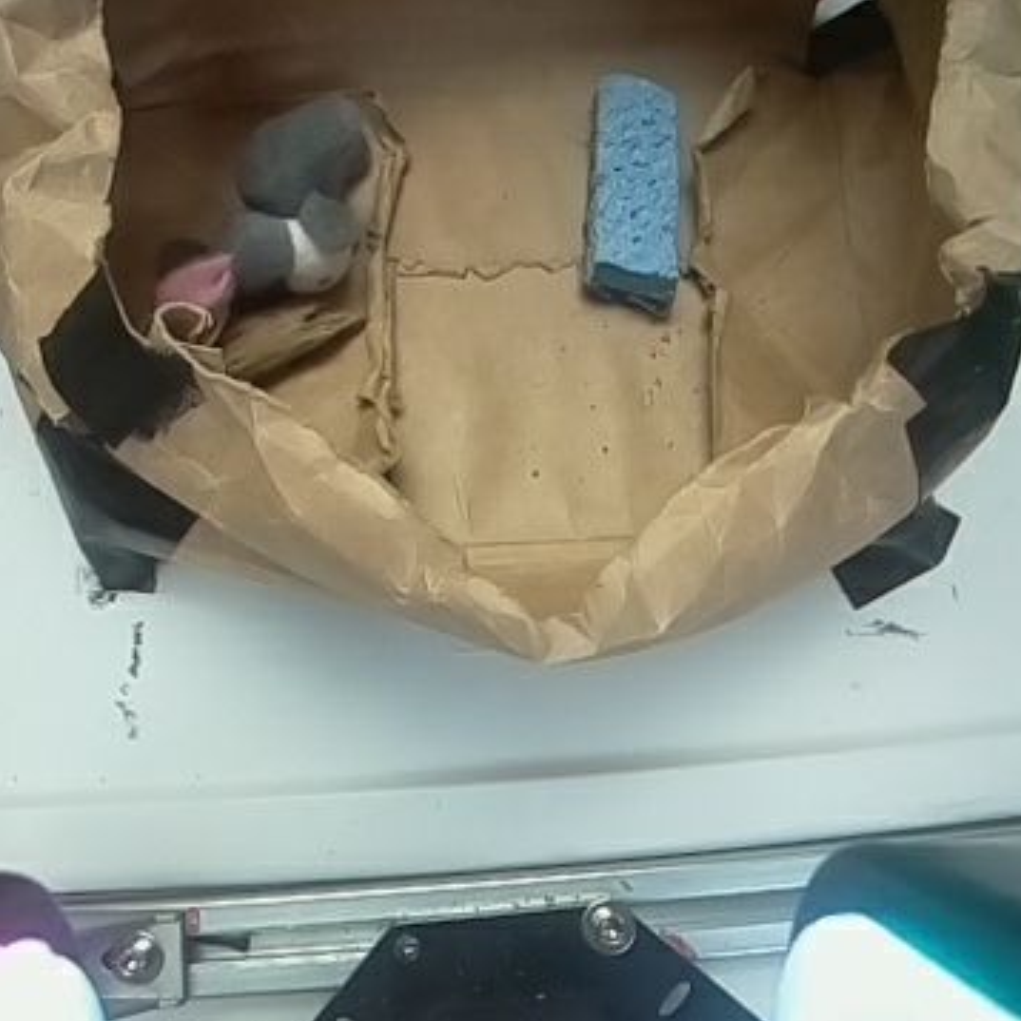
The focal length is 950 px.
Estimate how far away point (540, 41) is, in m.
0.294
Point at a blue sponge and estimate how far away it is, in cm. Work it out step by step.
Pixel: (631, 223)
Endpoints: (631, 78), (631, 303)
Size in pixels = 303 - 78 = 225 px
Actual size ~ 6.8 cm
Distance = focal length * actual size / size in pixels = 950 * 6.8 / 225 = 28.7 cm
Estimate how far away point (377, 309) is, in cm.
29.1
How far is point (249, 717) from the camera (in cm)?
29.1
